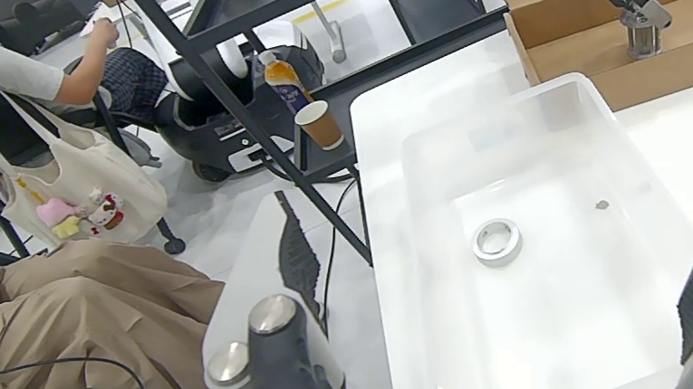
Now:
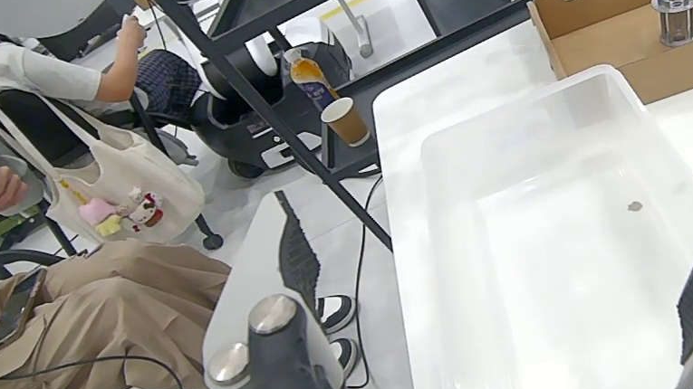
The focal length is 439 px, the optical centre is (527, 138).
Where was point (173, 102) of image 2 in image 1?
[137, 102]
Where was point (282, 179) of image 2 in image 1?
[249, 183]
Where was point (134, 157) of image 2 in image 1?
[95, 157]
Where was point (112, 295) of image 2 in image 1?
[75, 294]
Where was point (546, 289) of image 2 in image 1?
[519, 281]
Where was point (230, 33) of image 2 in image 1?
[206, 33]
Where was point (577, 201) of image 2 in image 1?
[549, 200]
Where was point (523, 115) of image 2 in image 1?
[499, 118]
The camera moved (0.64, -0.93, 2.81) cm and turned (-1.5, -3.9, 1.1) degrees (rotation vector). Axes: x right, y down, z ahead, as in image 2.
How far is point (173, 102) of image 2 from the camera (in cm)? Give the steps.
Match in image 1: (137, 102)
Lens distortion: too large to triangulate
Depth by eye ≈ 123.9 cm
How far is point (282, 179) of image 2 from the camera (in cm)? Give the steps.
Match in image 1: (249, 183)
Lens distortion: small
With the camera's turn undone = (249, 183) rotated by (1.5, 3.9, -1.1) degrees = (291, 175)
Parallax in x = 291 − 282 = 9 px, too small to triangulate
Depth by eye ≈ 170.7 cm
